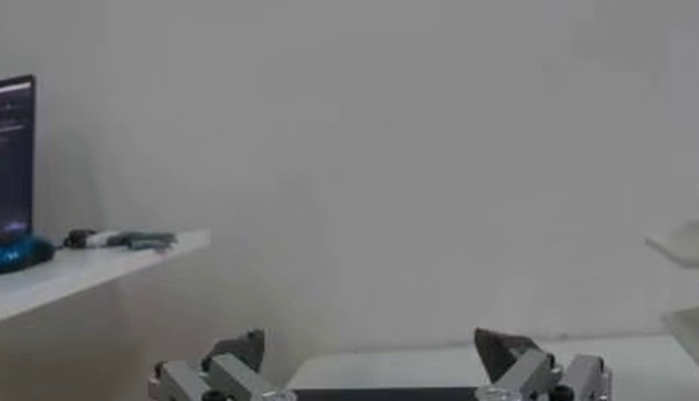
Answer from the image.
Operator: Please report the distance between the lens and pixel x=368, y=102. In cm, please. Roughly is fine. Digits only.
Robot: 74
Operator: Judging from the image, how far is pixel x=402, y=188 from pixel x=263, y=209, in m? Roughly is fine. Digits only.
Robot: 0.21
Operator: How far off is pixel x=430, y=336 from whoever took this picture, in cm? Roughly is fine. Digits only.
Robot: 74
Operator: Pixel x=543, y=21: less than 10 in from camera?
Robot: no
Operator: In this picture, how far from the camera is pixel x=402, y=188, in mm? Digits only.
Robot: 735
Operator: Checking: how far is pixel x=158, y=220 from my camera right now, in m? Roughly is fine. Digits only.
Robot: 0.82
